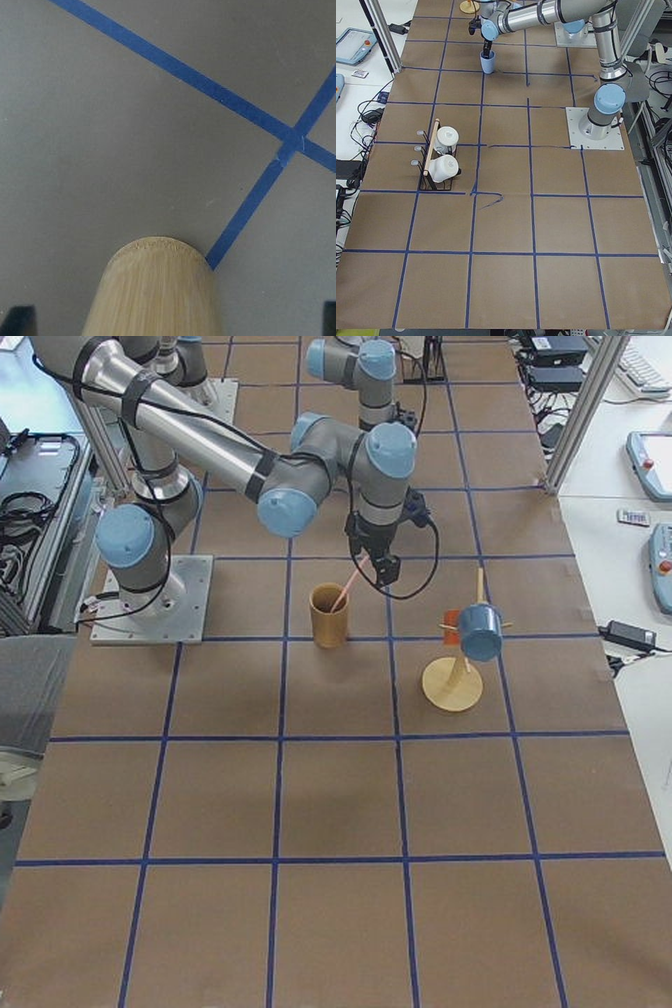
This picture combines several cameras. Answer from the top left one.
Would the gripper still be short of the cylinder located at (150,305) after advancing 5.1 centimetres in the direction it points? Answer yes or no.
Yes.
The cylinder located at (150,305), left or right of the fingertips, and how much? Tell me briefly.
Roughly 0.8 centimetres to the left.
